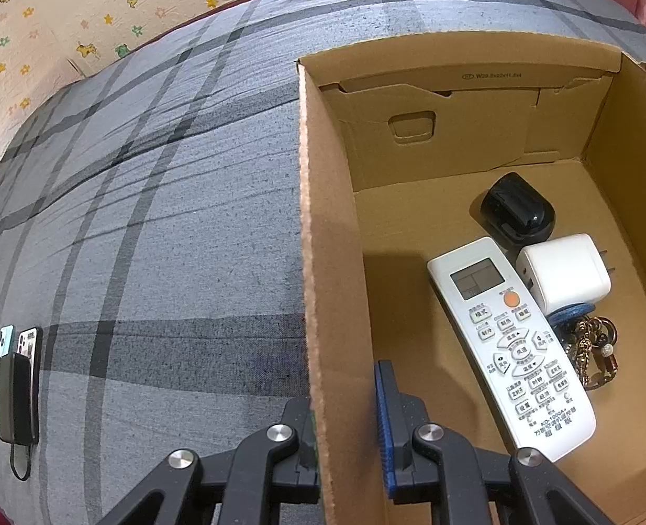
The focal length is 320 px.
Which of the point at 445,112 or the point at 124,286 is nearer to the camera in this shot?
the point at 445,112

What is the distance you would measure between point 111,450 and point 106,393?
0.166 ft

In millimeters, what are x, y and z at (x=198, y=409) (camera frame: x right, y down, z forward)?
(-86, 97, 191)

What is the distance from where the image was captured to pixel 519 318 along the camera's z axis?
5.79 inches

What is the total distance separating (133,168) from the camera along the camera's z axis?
369mm

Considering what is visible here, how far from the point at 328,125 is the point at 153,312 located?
201 mm

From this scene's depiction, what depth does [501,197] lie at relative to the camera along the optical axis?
0.567 feet

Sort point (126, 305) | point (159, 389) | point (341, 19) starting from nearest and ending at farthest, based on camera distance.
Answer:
point (159, 389) → point (126, 305) → point (341, 19)

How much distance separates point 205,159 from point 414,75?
243 mm

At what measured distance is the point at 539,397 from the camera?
121mm

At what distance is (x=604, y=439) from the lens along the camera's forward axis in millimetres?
111

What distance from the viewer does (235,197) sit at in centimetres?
27.8

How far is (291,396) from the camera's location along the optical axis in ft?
0.594

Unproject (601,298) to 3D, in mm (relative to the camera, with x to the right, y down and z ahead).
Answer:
(162, 17, 135)

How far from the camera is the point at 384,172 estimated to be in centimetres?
22.4

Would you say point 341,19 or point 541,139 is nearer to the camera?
point 541,139

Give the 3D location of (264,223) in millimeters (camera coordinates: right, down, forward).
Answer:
(-46, -31, 253)

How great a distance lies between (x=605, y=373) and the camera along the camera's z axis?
12.7 centimetres

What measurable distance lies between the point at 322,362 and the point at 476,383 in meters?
0.123

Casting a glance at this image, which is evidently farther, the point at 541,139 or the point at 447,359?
the point at 541,139

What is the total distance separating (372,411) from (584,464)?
0.478ft

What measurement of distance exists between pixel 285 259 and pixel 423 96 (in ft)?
0.473

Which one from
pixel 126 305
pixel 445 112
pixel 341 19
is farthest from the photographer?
pixel 341 19
